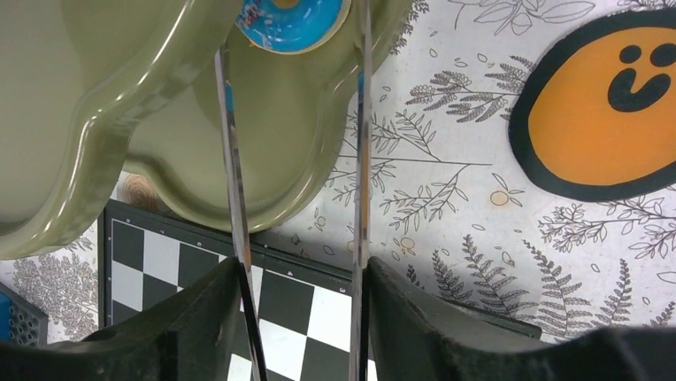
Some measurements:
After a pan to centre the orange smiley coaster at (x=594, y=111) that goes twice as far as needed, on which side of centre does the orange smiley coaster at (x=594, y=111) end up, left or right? left
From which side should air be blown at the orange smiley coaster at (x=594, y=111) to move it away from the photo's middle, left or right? left
